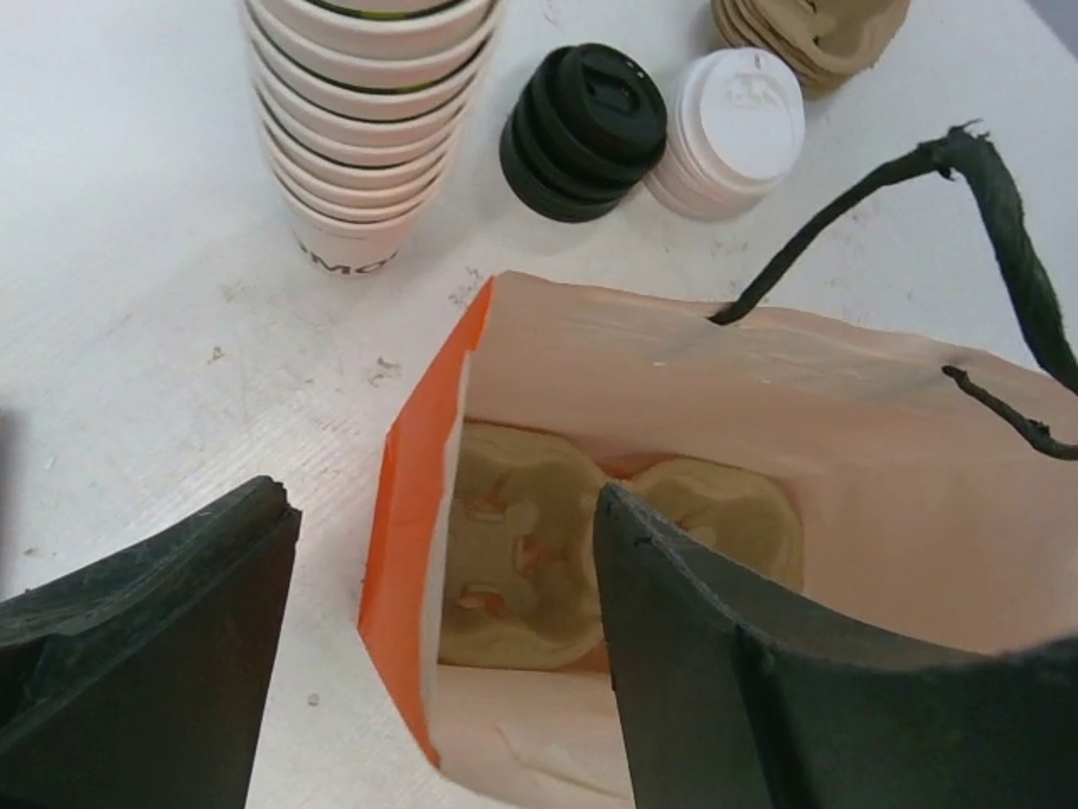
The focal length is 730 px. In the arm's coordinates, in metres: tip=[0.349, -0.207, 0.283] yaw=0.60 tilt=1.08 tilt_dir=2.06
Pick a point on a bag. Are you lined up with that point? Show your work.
Bag: pixel (984, 546)
Where the gripper would land, going straight down: (362, 529)
Gap right in the picture ≈ 0.225 m
Gap up in the picture ≈ -0.009 m
Picture right, in the arm's axes = (cos(yaw), sin(yaw)) = (cos(0.60), sin(0.60)) = (0.825, 0.565)
Picture up, in the arm's axes = (-sin(yaw), cos(yaw)) = (-0.565, 0.825)
Move = gap right × picture right + gap up × picture up = 0.225 × (0.825, 0.565) + (-0.009) × (-0.565, 0.825) = (0.191, 0.120) m
Target = tip + move = (0.349, -0.207) + (0.191, 0.120) = (0.540, -0.087) m
Distance to move = √(0.191² + 0.120²) = 0.226 m
Lined up (within 0.02 m)? 0.226 ≥ 0.02, so no
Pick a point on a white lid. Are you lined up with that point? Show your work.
White lid: pixel (747, 118)
Where the gripper would land, going straight down: (362, 529)
Gap right in the picture ≈ 0.215 m
Gap up in the picture ≈ 0.243 m
Picture right, in the arm's axes = (cos(yaw), sin(yaw)) = (cos(0.60), sin(0.60)) = (0.825, 0.565)
Picture up, in the arm's axes = (-sin(yaw), cos(yaw)) = (-0.565, 0.825)
Move = gap right × picture right + gap up × picture up = 0.215 × (0.825, 0.565) + 0.243 × (-0.565, 0.825) = (0.040, 0.322) m
Target = tip + move = (0.349, -0.207) + (0.040, 0.322) = (0.389, 0.115) m
Distance to move = √(0.040² + 0.322²) = 0.324 m
Lined up (within 0.02 m)? 0.324 ≥ 0.02, so no
